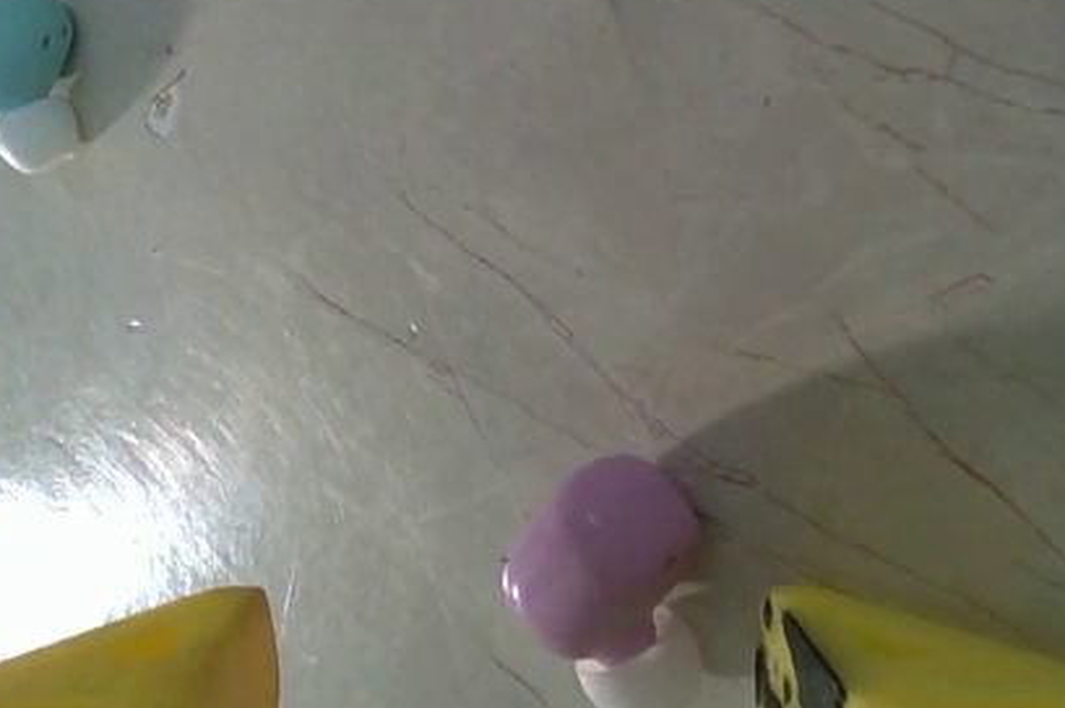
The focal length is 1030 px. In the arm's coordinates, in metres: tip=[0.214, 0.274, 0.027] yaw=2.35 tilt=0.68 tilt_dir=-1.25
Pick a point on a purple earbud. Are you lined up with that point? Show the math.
Purple earbud: at (602, 558)
Where the gripper would land if it went straight down: (550, 614)
Error right in the picture ≈ 0.005 m
Error up in the picture ≈ 0.006 m
Picture right, in the arm's axes = (cos(yaw), sin(yaw)) = (cos(2.35), sin(2.35)) = (-0.703, 0.711)
Picture up, in the arm's axes = (-sin(yaw), cos(yaw)) = (-0.711, -0.703)
Move = error right × picture right + error up × picture up = 0.005 × (-0.703, 0.711) + 0.006 × (-0.711, -0.703) = (-0.008, -0.001) m
Goal = tip + move = (0.214, 0.274) + (-0.008, -0.001) = (0.206, 0.273) m
Distance to move = √((-0.008)² + (-0.001)²) = 0.008 m
Lined up (within 0.02 m)? 0.008 < 0.02, so yes
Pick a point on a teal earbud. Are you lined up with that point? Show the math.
Teal earbud: at (11, 50)
Where the gripper would land if it went straight down: (550, 614)
Error right in the picture ≈ -0.090 m
Error up in the picture ≈ 0.055 m
Picture right, in the arm's axes = (cos(yaw), sin(yaw)) = (cos(2.35), sin(2.35)) = (-0.703, 0.711)
Picture up, in the arm's axes = (-sin(yaw), cos(yaw)) = (-0.711, -0.703)
Move = error right × picture right + error up × picture up = -0.090 × (-0.703, 0.711) + 0.055 × (-0.711, -0.703) = (0.024, -0.103) m
Goal = tip + move = (0.214, 0.274) + (0.024, -0.103) = (0.238, 0.171) m
Distance to move = √(0.024² + (-0.103)²) = 0.106 m
Lined up (within 0.02 m)? 0.106 ≥ 0.02, so no
